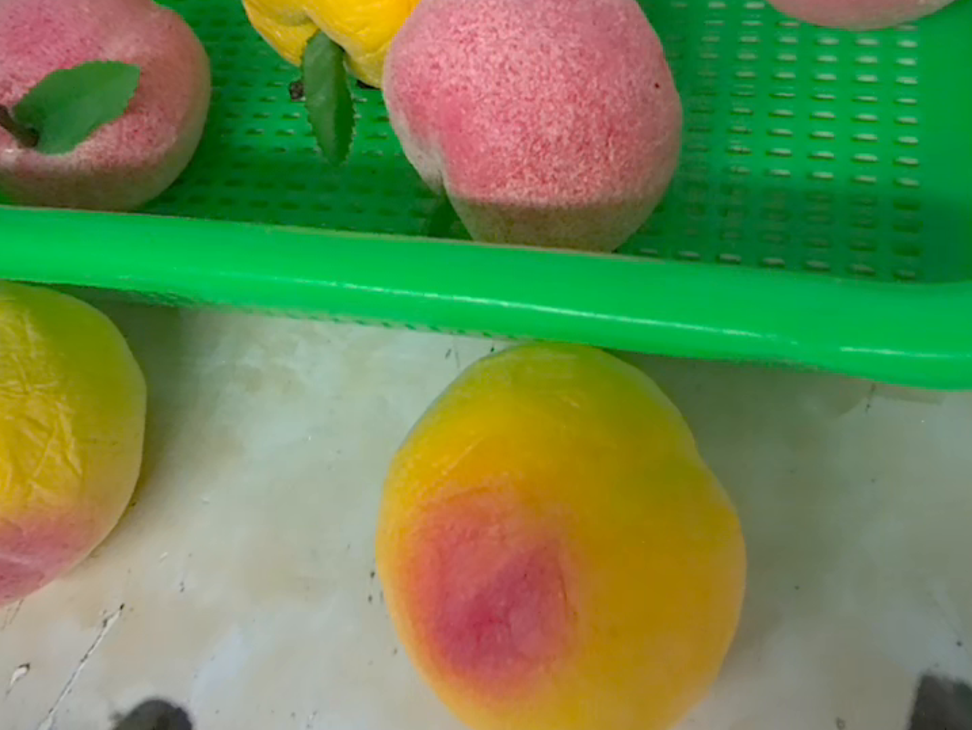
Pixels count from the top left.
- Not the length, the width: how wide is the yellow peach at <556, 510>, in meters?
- Approximately 0.067 meters.
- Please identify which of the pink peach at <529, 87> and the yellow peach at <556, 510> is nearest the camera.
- The yellow peach.
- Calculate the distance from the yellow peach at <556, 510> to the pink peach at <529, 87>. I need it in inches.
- Approximately 3.7 inches.
